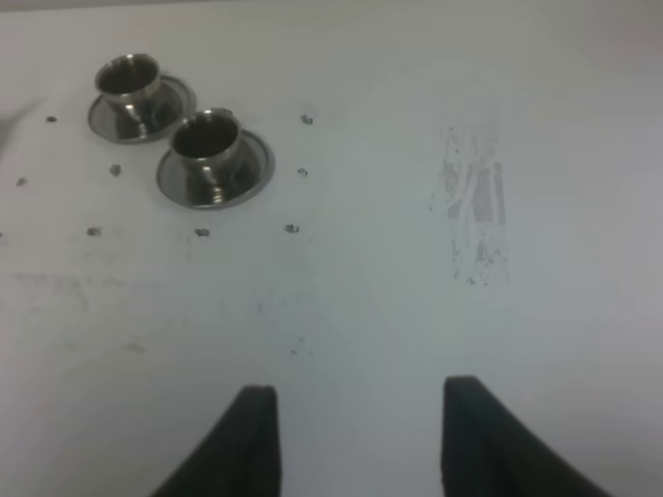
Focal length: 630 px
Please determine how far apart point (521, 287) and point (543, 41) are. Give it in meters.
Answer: About 0.296 m.
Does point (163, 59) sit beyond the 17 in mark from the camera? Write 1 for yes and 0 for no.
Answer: 1
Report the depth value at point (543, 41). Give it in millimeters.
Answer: About 612 mm.
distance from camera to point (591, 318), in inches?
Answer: About 16.3 in.
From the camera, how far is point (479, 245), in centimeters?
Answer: About 45.9 cm.
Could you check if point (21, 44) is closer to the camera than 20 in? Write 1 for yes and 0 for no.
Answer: 0
